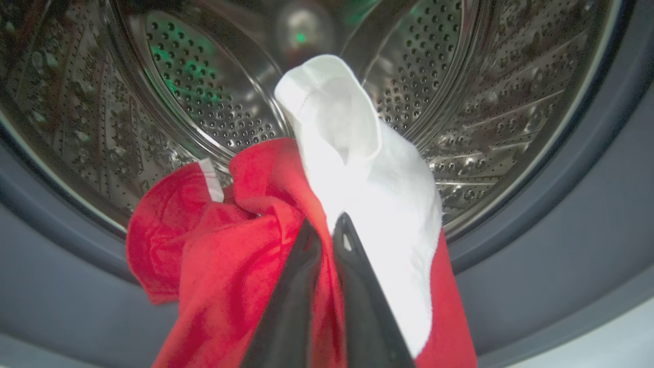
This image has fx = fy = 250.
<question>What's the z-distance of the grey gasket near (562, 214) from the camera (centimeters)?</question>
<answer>11.0 cm</answer>
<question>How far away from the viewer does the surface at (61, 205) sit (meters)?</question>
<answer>0.156 m</answer>
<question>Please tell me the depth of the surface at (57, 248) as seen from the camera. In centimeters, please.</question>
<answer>14.3 cm</answer>
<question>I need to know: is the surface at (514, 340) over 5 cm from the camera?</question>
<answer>yes</answer>
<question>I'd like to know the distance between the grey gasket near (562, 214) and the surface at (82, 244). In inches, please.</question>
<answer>10.8 in</answer>
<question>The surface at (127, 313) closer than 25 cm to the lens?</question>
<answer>yes</answer>
